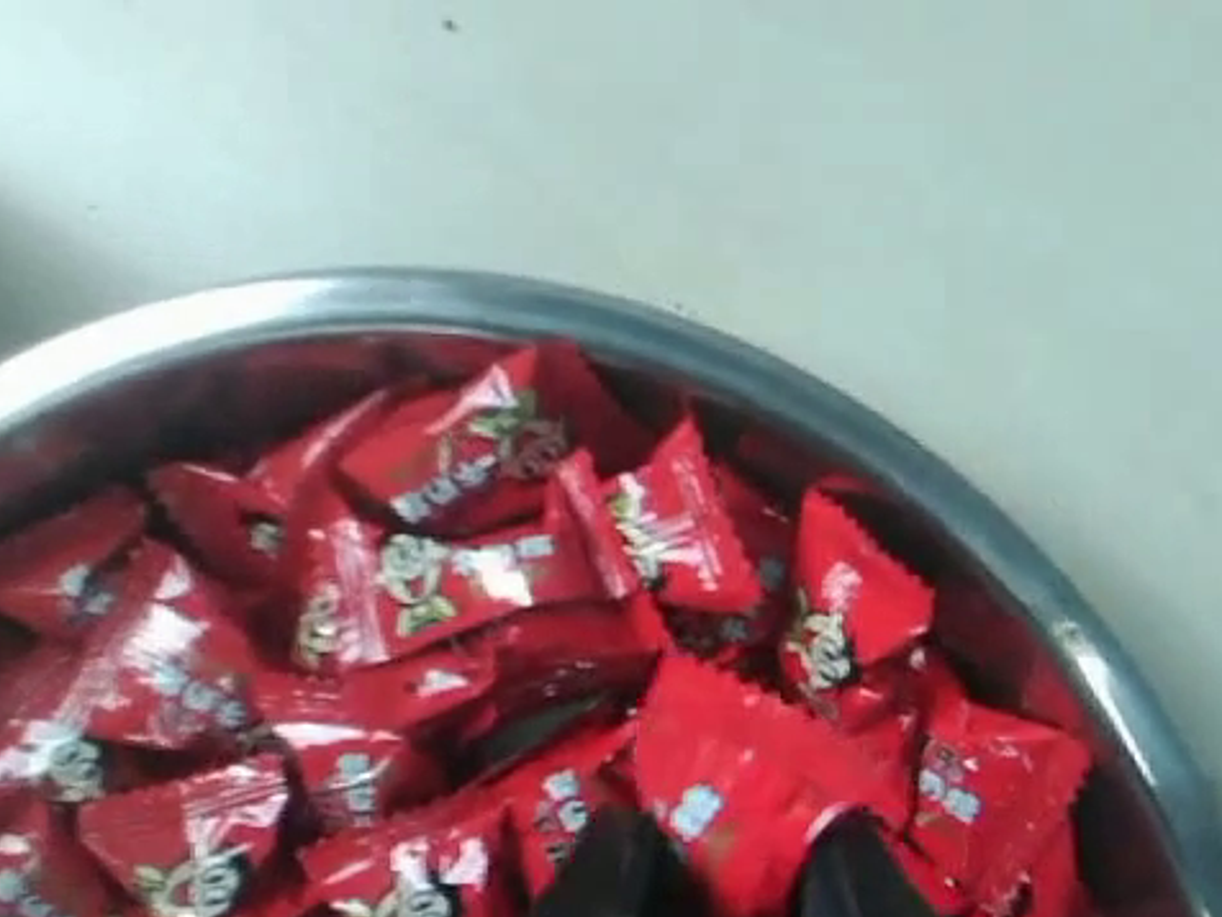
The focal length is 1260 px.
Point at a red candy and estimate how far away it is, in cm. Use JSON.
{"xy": [188, 841], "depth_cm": 18.7}
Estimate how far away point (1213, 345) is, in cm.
20.0
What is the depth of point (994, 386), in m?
0.202
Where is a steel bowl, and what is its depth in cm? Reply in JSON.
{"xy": [132, 386], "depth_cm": 17.4}
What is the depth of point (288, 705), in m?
0.187
